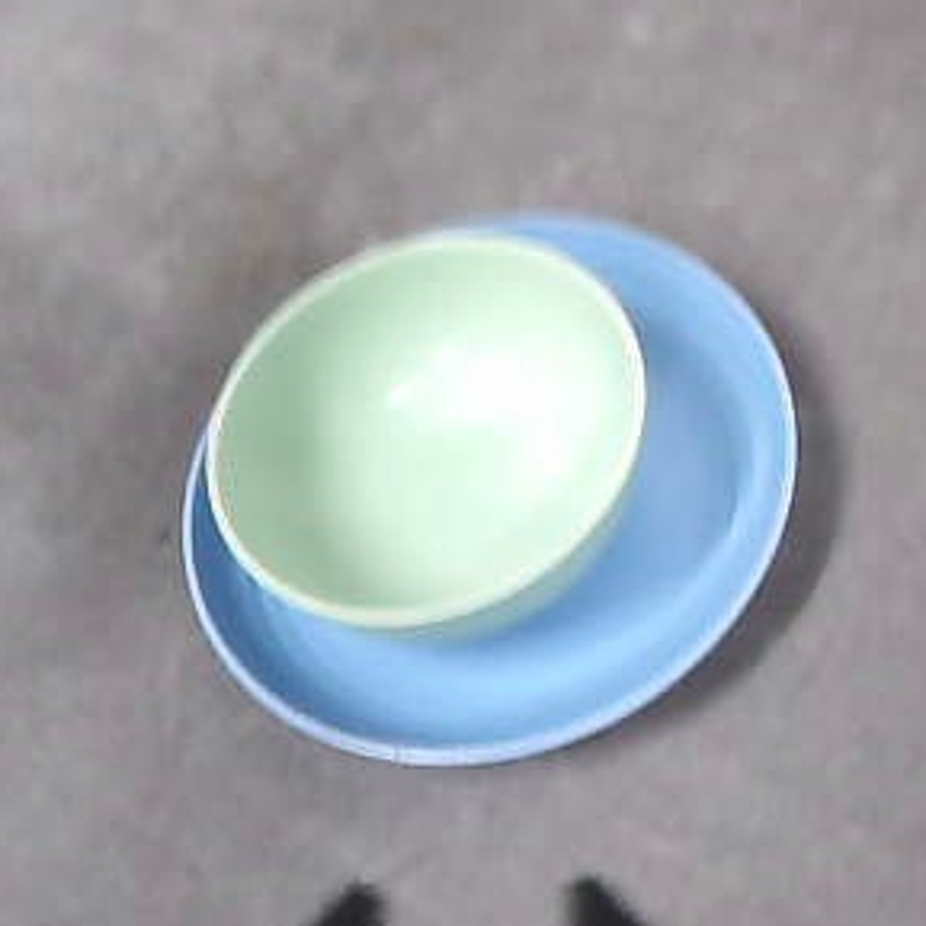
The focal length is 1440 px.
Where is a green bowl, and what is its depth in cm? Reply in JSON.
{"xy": [424, 437], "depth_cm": 47.8}
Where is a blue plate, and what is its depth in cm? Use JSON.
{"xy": [610, 645], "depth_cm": 43.4}
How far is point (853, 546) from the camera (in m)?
0.437
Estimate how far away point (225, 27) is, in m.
0.620
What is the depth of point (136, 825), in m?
0.455
